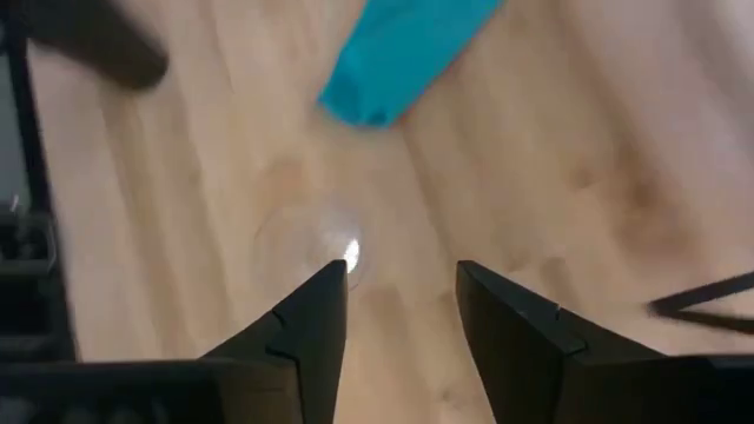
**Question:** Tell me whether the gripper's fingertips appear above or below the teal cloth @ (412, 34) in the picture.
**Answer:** below

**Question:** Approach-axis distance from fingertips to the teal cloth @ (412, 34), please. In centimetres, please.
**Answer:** 24.6 cm

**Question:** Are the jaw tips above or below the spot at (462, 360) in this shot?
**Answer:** above

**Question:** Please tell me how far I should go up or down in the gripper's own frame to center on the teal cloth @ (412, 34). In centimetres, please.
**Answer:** up: 8.1 cm

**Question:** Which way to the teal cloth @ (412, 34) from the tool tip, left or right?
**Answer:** right

